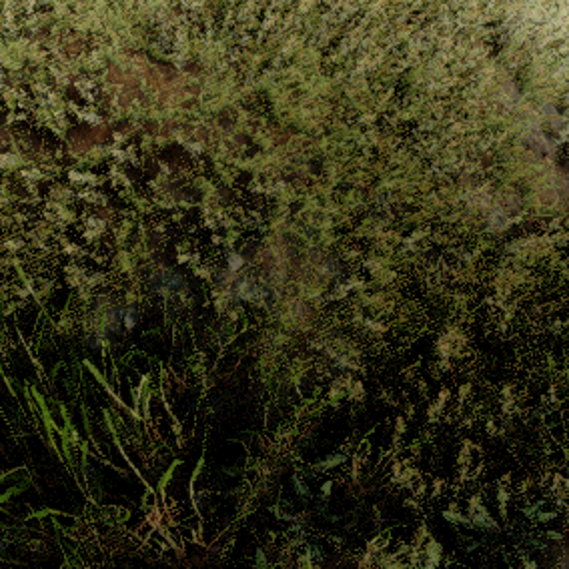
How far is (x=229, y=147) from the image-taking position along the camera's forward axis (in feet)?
6.75

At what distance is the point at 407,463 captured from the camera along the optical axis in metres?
1.84

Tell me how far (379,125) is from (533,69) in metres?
0.83

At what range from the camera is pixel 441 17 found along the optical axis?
237 centimetres

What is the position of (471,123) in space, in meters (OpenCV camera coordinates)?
(0.58, -0.52, 2.26)

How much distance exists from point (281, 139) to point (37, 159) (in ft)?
2.55

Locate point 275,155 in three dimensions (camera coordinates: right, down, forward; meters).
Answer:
(-0.04, -0.39, 1.97)

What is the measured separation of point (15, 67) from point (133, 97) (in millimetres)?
378

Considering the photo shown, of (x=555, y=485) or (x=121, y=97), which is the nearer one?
(x=555, y=485)

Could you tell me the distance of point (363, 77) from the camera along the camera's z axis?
2.19m

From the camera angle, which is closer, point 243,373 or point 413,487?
point 413,487

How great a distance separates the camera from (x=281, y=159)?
2.08 metres

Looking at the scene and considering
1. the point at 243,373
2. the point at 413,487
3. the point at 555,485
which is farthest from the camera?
the point at 243,373

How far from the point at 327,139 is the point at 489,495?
1.16 meters

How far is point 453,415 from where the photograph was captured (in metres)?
1.88

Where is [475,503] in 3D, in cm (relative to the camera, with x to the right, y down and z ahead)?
(46, 56, 170)

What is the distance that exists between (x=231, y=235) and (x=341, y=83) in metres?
0.64

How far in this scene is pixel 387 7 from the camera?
2270mm

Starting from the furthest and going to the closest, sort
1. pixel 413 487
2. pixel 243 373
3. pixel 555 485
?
pixel 243 373 → pixel 413 487 → pixel 555 485

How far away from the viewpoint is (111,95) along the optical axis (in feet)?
6.44

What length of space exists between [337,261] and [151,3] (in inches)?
41.6

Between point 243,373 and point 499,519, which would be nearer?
point 499,519

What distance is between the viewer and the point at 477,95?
2.25m
